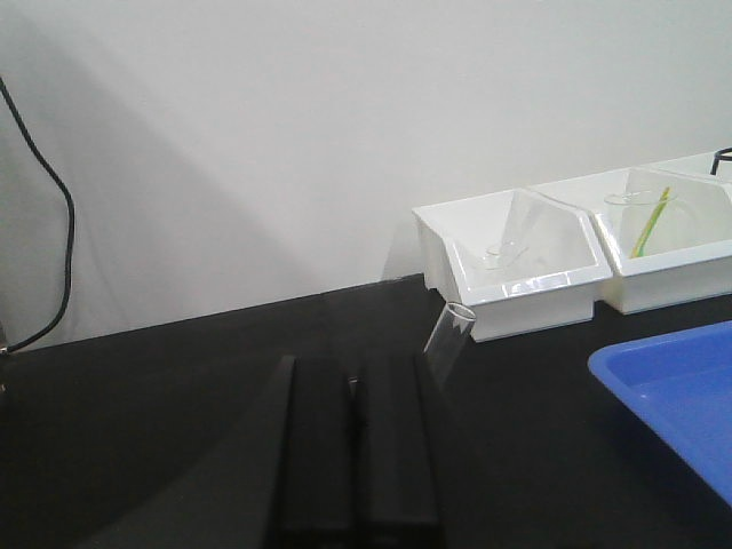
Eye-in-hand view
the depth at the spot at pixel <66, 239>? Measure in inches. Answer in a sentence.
The camera sees the spot at pixel <66, 239> at a depth of 31 in.
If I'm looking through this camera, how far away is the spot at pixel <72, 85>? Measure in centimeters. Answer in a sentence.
The camera sees the spot at pixel <72, 85> at a depth of 75 cm.
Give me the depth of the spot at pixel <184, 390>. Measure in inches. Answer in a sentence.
The range from the camera to the spot at pixel <184, 390> is 24 in.
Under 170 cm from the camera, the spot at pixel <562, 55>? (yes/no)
yes
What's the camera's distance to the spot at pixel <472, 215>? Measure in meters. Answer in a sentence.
The distance between the lens and the spot at pixel <472, 215> is 0.77 m.
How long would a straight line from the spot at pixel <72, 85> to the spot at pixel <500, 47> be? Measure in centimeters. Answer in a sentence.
A string stretched from the spot at pixel <72, 85> to the spot at pixel <500, 47> would measure 58 cm.
